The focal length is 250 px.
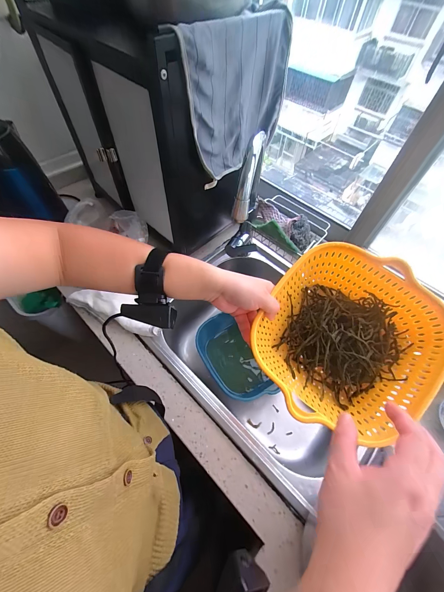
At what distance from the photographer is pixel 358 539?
160 mm

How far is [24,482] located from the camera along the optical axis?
153 mm

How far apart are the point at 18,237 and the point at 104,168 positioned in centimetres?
64.6

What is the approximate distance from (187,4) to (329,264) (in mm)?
479

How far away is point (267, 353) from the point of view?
1.292 feet

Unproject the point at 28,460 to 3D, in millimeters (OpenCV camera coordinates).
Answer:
(-124, 105, 159)

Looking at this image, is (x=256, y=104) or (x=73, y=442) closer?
(x=73, y=442)

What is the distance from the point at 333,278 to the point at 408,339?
0.469 feet

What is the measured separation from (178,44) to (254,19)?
6.56 inches

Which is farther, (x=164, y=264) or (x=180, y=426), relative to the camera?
(x=180, y=426)

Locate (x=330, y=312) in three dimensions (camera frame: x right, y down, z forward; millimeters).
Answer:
(175, 27, 402)

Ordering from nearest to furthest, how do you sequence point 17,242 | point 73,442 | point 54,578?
point 54,578 < point 73,442 < point 17,242

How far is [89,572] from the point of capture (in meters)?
0.15

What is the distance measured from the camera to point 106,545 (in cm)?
17.3

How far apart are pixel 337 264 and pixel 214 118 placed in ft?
1.13

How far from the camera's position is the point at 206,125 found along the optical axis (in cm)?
44.5

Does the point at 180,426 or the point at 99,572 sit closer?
the point at 99,572

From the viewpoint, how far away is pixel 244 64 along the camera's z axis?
438 mm

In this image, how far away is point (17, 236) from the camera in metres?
0.26

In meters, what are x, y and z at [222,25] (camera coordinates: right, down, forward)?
(0.001, -0.405, 0.375)

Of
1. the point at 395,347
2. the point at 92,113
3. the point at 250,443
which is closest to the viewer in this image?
the point at 395,347

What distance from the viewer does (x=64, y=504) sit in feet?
0.54

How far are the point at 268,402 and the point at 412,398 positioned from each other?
0.44m
